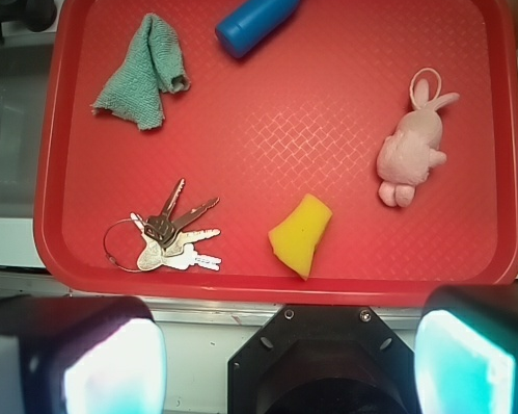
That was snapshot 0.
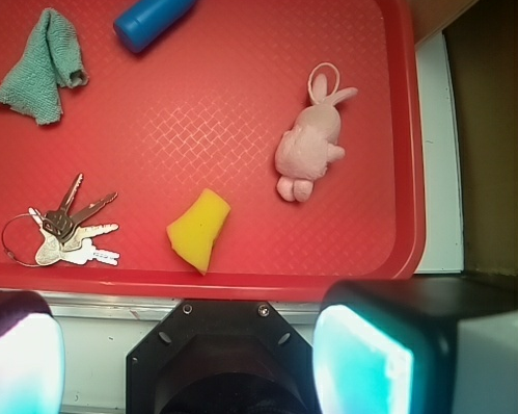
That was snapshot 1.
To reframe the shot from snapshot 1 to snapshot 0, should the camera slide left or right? left
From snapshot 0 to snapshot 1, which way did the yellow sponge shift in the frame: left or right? left
